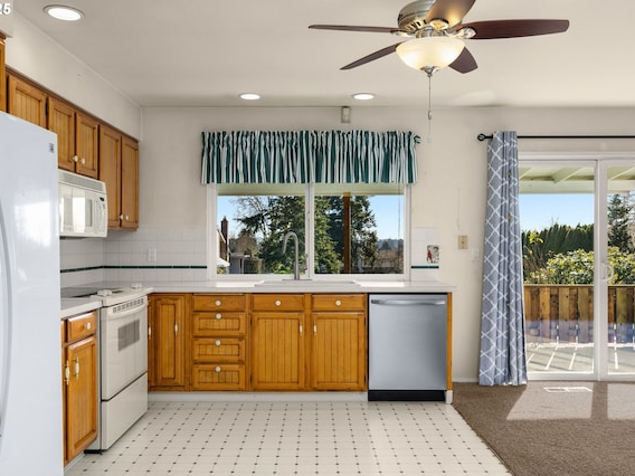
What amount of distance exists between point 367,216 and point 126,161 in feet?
6.95

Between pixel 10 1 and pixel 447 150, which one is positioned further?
pixel 447 150

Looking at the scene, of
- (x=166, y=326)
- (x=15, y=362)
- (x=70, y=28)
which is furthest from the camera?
(x=166, y=326)

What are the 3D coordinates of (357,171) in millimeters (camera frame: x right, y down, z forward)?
(346, -581, 5129)

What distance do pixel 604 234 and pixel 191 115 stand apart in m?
3.82

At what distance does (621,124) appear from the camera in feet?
17.1

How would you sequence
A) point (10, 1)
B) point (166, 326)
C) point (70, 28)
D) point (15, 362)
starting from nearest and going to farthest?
point (15, 362), point (10, 1), point (70, 28), point (166, 326)

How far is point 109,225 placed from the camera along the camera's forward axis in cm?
450

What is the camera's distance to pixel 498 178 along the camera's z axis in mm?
5090

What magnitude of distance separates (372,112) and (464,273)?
5.41 feet

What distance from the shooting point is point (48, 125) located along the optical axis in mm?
3439

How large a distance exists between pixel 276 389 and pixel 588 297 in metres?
2.94

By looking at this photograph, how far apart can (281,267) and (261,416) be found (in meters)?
1.47

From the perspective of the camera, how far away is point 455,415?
426cm

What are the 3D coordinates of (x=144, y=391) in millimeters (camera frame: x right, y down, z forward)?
(-1244, 1107, 4226)

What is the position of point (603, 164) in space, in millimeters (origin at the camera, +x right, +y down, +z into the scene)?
(2550, -654, 5242)

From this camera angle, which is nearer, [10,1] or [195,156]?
[10,1]

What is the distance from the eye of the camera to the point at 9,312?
80.0 inches

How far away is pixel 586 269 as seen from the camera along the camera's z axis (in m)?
5.33

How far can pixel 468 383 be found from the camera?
5.12 metres

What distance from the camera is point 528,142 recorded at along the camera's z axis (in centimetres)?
523

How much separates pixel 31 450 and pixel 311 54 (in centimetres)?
267

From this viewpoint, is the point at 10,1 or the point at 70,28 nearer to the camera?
the point at 10,1
